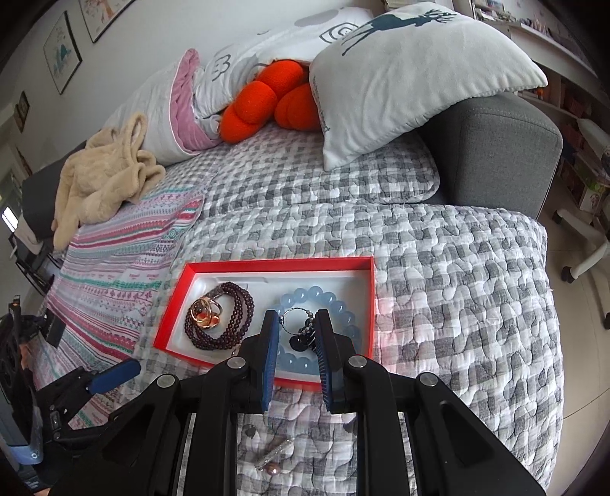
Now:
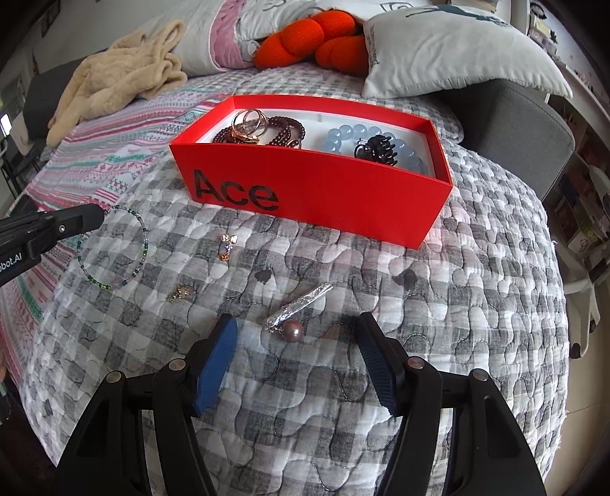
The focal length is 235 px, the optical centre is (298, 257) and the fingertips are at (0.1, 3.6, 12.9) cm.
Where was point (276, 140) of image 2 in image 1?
[232, 323]
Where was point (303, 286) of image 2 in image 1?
[276, 439]
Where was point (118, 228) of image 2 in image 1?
[143, 386]
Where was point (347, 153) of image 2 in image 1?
[289, 332]
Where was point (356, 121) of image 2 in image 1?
[296, 280]
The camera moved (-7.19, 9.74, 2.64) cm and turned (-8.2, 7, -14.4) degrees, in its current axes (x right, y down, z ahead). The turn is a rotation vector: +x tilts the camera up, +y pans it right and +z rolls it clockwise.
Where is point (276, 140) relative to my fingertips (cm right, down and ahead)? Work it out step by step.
In image 1: (232, 323)
Lens distortion: too large to triangulate
Depth: about 15.5 cm
Right of the camera: about -1.5 cm
Down from the camera: about -8.5 cm
From the fingertips = (right, down, depth) - fingertips = (-1.5, -8.5, 15.5) - (0.1, 3.6, 12.9) = (-1.6, -12.1, 2.6) cm
Between the fingers? no
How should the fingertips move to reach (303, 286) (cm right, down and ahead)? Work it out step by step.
In image 1: (276, 439)
Lens distortion: too large to triangulate
Depth: about 13.5 cm
Right of the camera = (x - centre x) * depth / focal length = (303 - 298) * 13.5 / 235 = 0.3 cm
Down from the camera = (y - centre y) * depth / focal length = (286 - 257) * 13.5 / 235 = 1.7 cm
From the fingertips = (right, down, depth) - fingertips = (0.3, 1.7, 13.5) - (0.1, 3.6, 12.9) = (0.2, -1.9, 0.6) cm
Between the fingers? no
